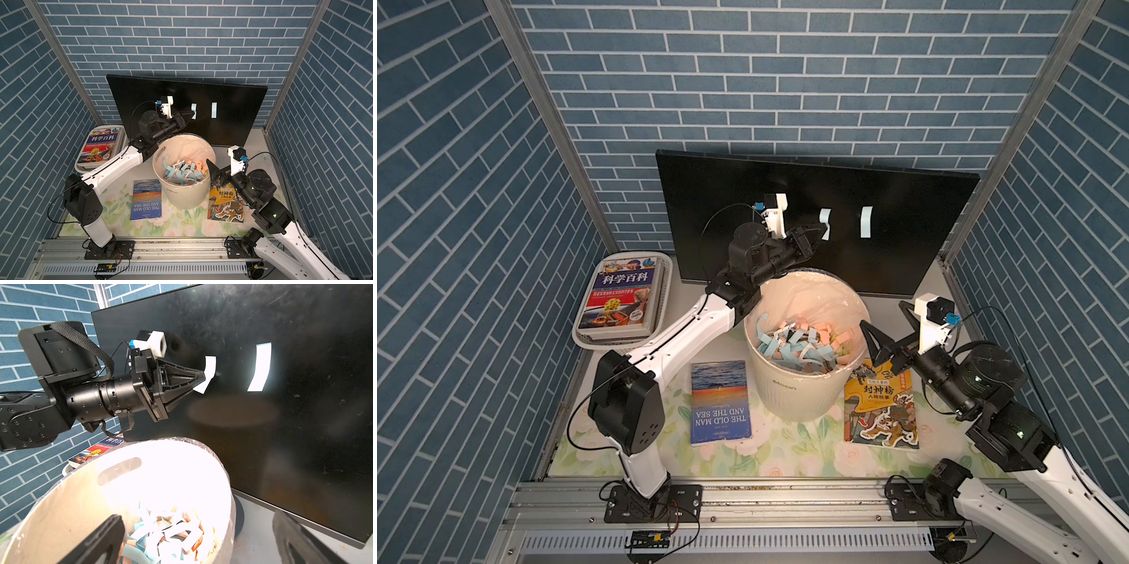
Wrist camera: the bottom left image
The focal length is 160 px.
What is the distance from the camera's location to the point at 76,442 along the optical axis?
72.2cm

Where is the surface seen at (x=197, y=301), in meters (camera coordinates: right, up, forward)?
(0.017, 0.178, 0.250)

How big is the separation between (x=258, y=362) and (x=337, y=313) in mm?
91

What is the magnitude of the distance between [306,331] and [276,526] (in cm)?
21.2

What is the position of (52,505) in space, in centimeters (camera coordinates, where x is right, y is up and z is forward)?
(-19.5, -11.1, 23.5)

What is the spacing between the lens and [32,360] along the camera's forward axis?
194mm

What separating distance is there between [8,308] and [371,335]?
2.813ft

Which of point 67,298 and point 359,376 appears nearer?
point 359,376

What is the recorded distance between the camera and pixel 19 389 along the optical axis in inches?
21.94

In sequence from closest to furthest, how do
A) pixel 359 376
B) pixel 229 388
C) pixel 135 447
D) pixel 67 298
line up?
1. pixel 359 376
2. pixel 229 388
3. pixel 135 447
4. pixel 67 298

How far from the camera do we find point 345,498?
22.2 centimetres

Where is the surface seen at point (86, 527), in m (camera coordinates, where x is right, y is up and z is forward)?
(-0.177, -0.173, 0.282)

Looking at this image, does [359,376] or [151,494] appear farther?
[151,494]

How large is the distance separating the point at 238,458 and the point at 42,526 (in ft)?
1.049

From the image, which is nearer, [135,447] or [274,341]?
[274,341]

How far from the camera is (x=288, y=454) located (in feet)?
0.826

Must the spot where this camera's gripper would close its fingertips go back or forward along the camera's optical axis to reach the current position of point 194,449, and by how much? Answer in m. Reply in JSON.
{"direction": "forward", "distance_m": 0.203}

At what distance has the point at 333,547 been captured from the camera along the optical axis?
250 millimetres

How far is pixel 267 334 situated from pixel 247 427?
0.447ft

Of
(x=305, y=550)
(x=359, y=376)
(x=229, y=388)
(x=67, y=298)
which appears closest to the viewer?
(x=305, y=550)

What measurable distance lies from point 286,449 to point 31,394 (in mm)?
385

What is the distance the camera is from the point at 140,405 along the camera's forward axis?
0.239 m

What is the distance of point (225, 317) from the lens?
23.4cm

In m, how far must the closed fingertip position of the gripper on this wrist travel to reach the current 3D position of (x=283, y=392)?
0.213

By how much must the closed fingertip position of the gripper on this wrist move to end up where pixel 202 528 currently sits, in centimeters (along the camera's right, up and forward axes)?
(3.1, -16.0, 24.4)

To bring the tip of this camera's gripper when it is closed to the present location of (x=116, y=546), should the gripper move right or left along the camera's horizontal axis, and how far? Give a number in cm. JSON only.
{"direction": "left", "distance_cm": 4.4}

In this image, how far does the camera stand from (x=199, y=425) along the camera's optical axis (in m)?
0.337
